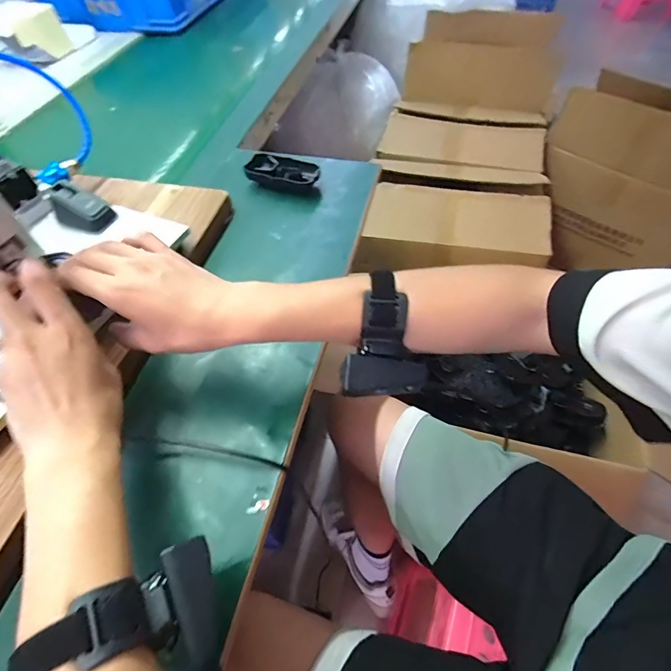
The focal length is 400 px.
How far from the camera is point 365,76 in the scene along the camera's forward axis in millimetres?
1336

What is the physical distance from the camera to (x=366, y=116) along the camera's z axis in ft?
4.466

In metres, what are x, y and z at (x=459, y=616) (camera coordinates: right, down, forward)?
(0.164, 0.370, 0.517)

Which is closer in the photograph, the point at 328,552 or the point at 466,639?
the point at 466,639

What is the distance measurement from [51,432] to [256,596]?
27.9 cm

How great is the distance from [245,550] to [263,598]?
146 mm

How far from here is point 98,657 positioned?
19.9 centimetres

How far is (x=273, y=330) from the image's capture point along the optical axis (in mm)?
324

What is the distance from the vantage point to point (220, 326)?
0.319 m

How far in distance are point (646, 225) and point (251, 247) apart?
1.404 m

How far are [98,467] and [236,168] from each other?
483 millimetres

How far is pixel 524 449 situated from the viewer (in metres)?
0.702

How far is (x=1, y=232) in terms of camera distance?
33.7cm

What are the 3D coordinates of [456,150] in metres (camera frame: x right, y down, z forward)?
(0.414, -0.631, 1.357)

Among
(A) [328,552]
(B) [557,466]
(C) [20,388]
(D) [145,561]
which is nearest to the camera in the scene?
(C) [20,388]

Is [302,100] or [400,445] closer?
[400,445]

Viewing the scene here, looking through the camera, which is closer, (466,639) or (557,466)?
(466,639)

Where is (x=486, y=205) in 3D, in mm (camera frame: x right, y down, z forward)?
(409, -354, 1075)

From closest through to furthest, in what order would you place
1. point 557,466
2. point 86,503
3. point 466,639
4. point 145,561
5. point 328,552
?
1. point 86,503
2. point 145,561
3. point 466,639
4. point 557,466
5. point 328,552

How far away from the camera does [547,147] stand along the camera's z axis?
4.221ft

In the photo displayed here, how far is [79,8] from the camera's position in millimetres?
1048

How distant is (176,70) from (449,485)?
1281mm

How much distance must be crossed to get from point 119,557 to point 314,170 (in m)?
0.525
